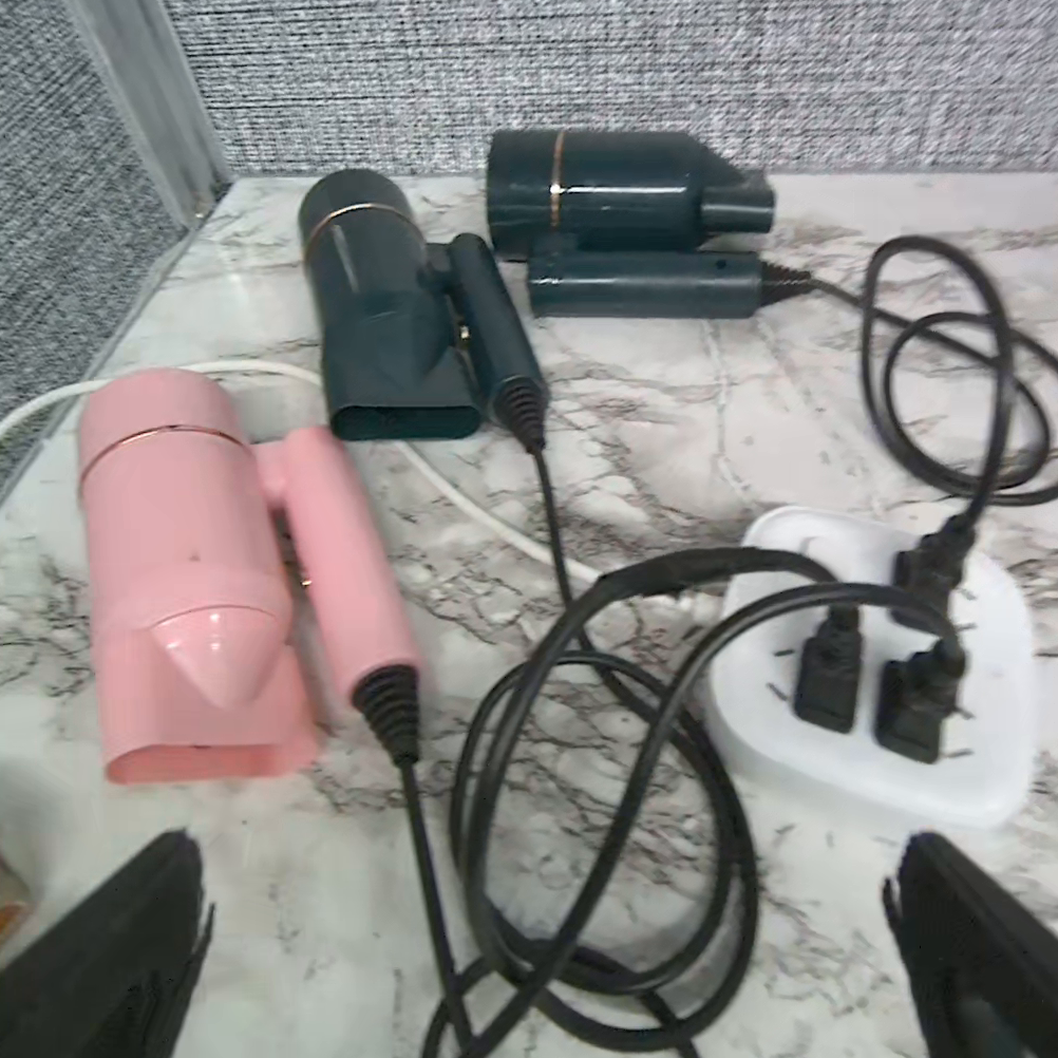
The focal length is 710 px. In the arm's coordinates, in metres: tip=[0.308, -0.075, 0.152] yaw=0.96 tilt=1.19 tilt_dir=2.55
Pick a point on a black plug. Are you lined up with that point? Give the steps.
Black plug: pixel (924, 679)
Where the gripper would land if lowered straight down: (555, 970)
Error right in the picture ≈ 0.104 m
Error up in the picture ≈ 0.063 m
Picture right, in the arm's axes = (cos(yaw), sin(yaw)) = (cos(0.96), sin(0.96)) = (0.574, 0.819)
Picture up, in the arm's axes = (-sin(yaw), cos(yaw)) = (-0.819, 0.574)
Move = error right × picture right + error up × picture up = 0.104 × (0.574, 0.819) + 0.063 × (-0.819, 0.574) = (0.008, 0.121) m
Goal = tip + move = (0.308, -0.075) + (0.008, 0.121) = (0.316, 0.046) m
Distance to move = √(0.008² + 0.121²) = 0.121 m
Lined up (within 0.02 m)? 0.121 ≥ 0.02, so no
